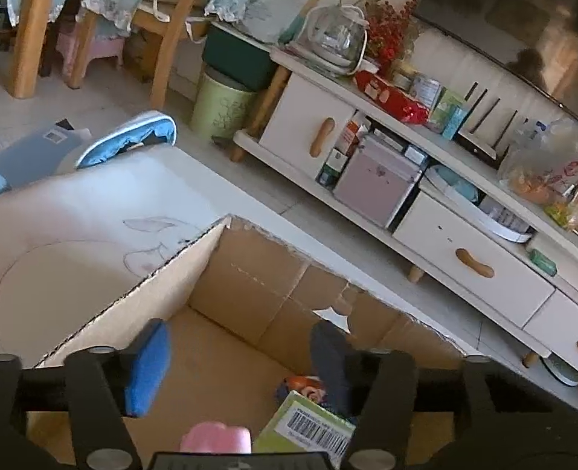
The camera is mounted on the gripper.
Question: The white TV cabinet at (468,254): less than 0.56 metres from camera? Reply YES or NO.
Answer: NO.

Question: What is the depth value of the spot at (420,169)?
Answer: Close to 1184 millimetres.

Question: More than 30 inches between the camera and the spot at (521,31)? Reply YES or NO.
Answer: YES.

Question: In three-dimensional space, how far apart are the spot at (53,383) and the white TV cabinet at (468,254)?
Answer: Estimated: 1258 millimetres.

